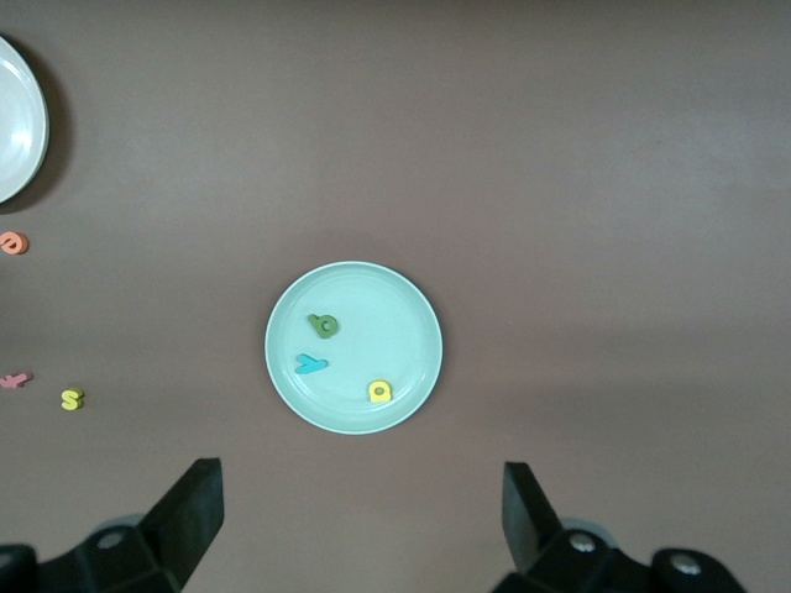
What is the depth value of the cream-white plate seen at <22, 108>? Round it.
about 52 centimetres
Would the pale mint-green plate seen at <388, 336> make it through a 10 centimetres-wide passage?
no
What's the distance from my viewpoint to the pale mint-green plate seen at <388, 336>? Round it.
about 55 centimetres
